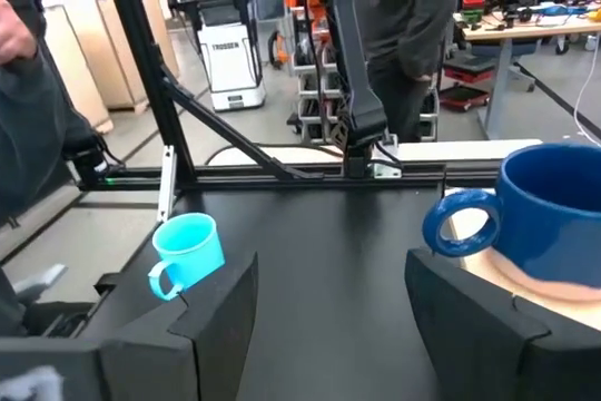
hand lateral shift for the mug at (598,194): Right: 24.5 cm
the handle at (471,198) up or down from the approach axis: Down
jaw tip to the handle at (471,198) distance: 20.5 cm
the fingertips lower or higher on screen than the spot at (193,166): Lower
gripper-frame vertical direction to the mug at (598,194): Down
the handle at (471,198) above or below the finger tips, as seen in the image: Above
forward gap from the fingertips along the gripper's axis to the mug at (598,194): 19.1 cm
